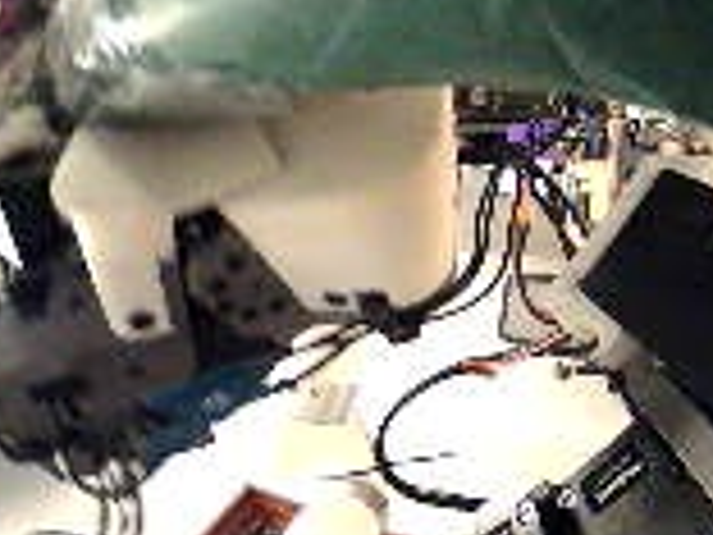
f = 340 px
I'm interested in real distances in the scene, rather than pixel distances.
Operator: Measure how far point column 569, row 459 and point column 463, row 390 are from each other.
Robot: 0.73 m
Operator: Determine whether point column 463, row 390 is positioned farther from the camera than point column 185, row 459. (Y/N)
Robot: Y
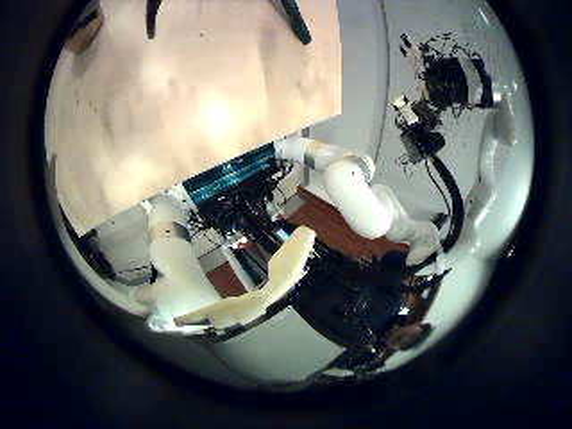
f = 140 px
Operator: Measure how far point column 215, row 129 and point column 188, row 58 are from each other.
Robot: 0.17 m
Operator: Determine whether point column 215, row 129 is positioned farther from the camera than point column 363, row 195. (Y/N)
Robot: Y
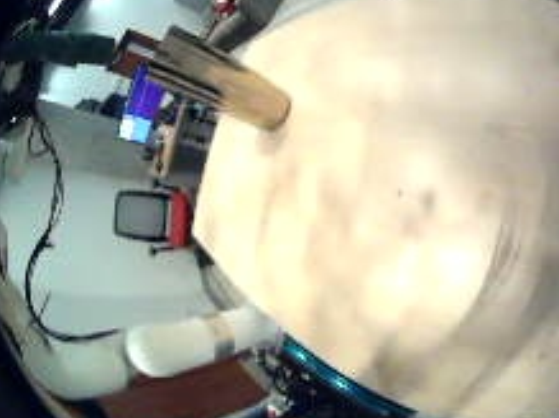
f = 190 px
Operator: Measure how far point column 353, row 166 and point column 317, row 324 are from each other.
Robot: 0.27 m
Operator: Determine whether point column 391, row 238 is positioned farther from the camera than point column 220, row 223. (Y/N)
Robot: N
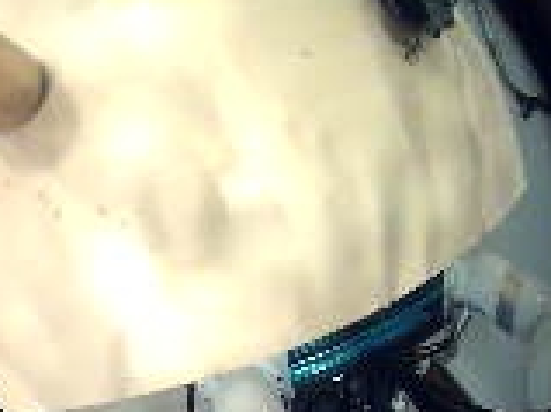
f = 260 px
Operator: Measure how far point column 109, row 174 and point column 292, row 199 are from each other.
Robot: 0.19 m
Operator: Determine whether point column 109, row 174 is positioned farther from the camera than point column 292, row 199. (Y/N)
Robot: N
